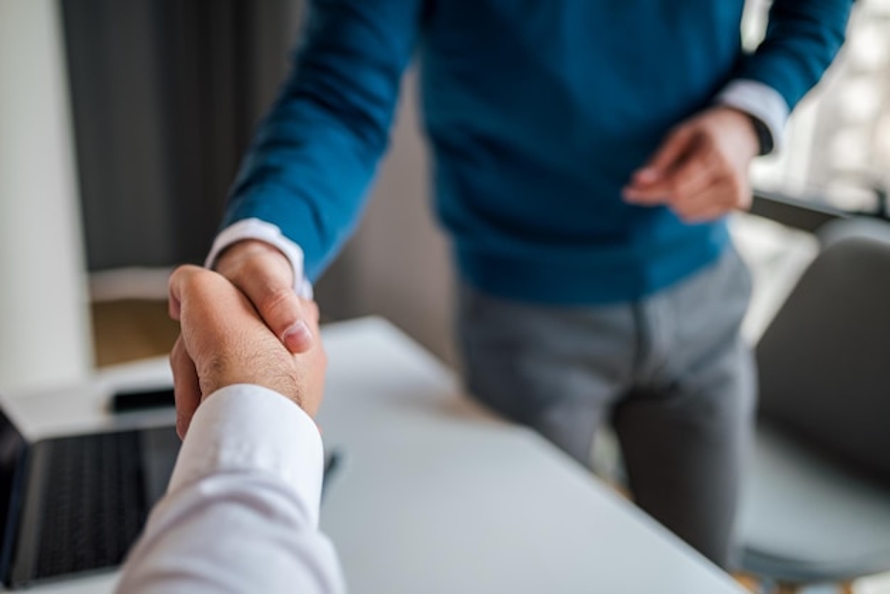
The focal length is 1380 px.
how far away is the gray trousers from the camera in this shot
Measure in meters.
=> 1.64 metres
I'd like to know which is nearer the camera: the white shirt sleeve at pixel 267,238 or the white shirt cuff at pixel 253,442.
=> The white shirt cuff
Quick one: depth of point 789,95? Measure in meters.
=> 1.18 metres
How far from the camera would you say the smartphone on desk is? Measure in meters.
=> 1.69 metres
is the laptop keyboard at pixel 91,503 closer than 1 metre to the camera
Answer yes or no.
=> No
